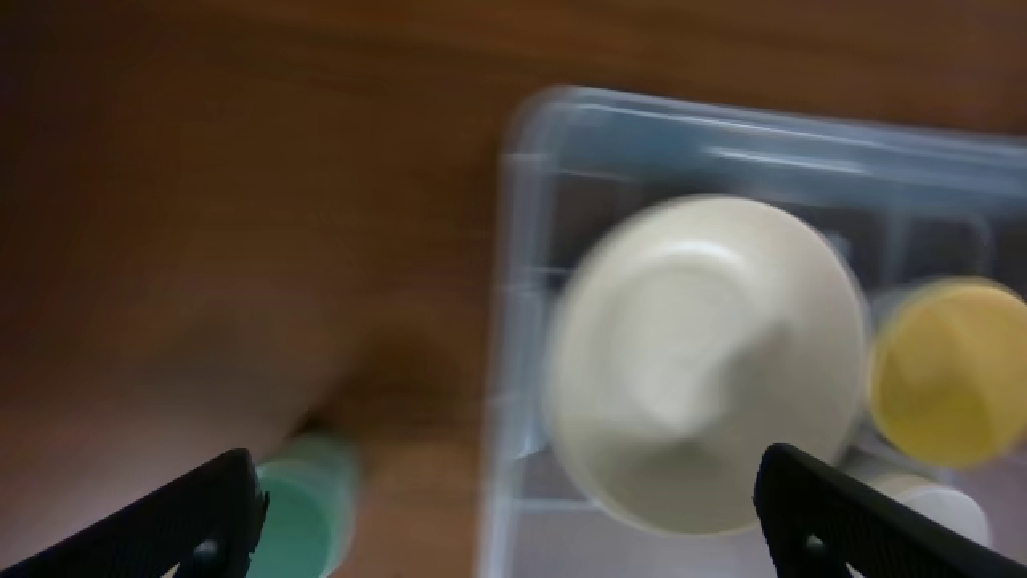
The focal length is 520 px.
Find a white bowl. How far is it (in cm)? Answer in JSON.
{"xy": [708, 354], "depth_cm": 35.4}
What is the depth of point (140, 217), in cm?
33.4
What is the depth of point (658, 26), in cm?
35.4
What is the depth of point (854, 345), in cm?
31.9
